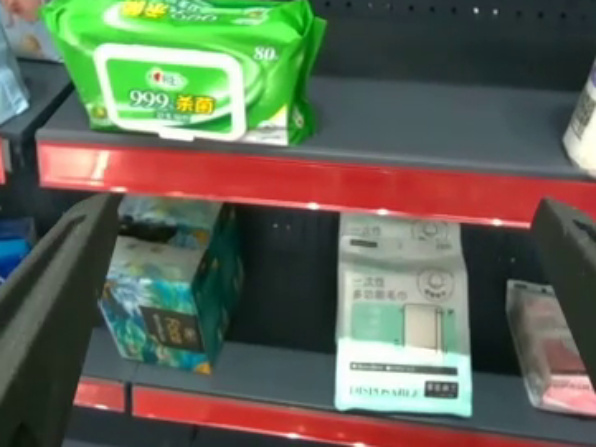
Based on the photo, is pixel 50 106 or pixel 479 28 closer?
pixel 50 106

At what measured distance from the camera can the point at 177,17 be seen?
393 millimetres

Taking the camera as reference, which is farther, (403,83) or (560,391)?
(560,391)

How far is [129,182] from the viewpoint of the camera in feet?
1.483

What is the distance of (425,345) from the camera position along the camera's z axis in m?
0.688

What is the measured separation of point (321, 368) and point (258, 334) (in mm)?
102

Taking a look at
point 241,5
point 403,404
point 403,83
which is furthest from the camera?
point 403,404

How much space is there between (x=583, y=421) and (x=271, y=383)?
400 millimetres

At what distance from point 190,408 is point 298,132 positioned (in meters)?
0.418

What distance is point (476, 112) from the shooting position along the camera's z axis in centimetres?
49.0

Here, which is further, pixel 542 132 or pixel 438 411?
pixel 438 411

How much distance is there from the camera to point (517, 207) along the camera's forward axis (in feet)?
1.402

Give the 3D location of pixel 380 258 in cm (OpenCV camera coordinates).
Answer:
(11.2, 4.6, 73.1)

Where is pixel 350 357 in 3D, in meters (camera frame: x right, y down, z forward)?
(0.068, 0.168, 0.683)

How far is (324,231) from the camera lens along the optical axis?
32.14 inches

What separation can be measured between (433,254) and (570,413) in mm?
264

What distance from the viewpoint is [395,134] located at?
45.7 centimetres

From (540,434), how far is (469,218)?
397mm

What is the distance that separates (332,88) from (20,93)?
0.280 metres

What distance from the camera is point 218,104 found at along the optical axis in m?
0.409

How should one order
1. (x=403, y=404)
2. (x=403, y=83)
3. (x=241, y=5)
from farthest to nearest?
(x=403, y=404)
(x=403, y=83)
(x=241, y=5)

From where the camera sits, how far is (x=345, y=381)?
67.3 cm

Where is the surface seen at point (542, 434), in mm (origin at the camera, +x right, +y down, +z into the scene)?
(304, 263, 674)
